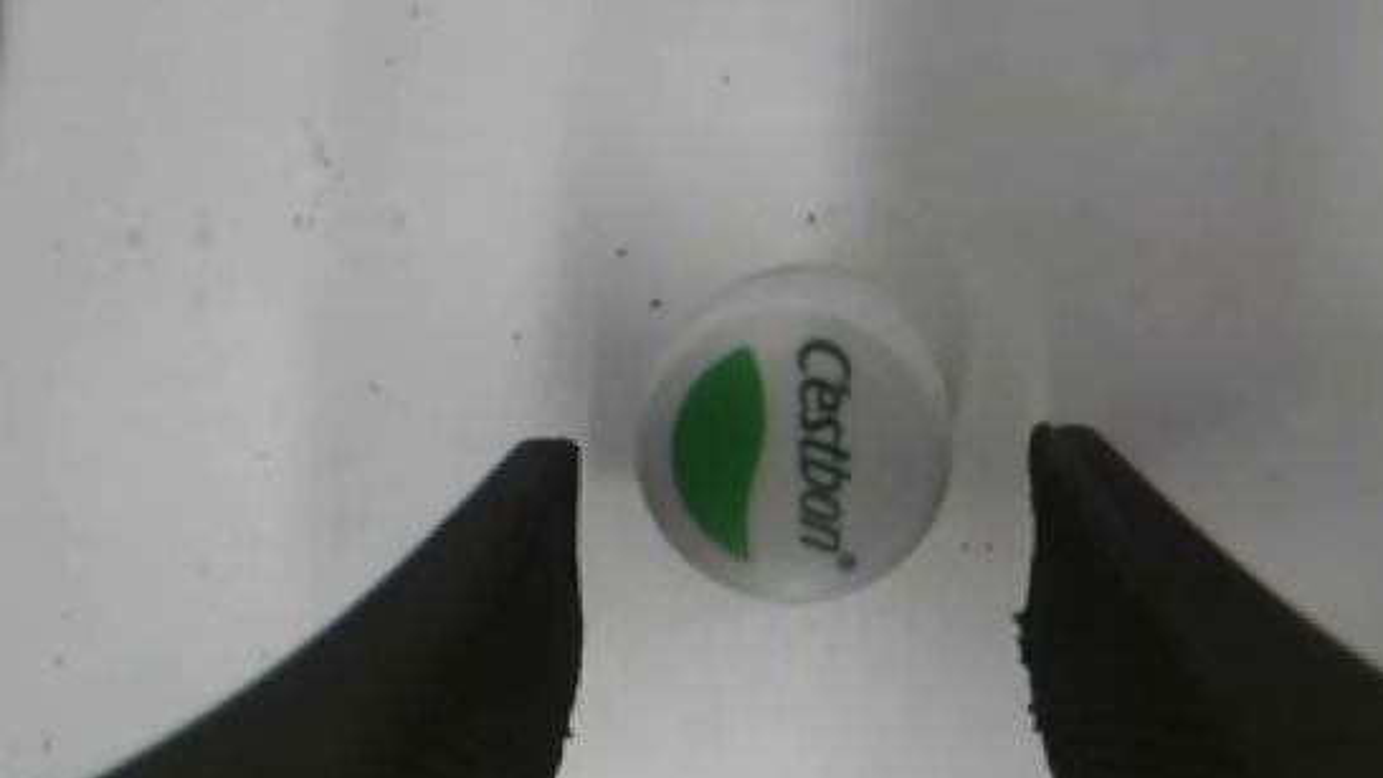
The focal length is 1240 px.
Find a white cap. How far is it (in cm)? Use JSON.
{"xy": [791, 434], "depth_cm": 11.1}
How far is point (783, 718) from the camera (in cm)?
14.2
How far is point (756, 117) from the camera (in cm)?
12.8
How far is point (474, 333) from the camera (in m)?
0.137
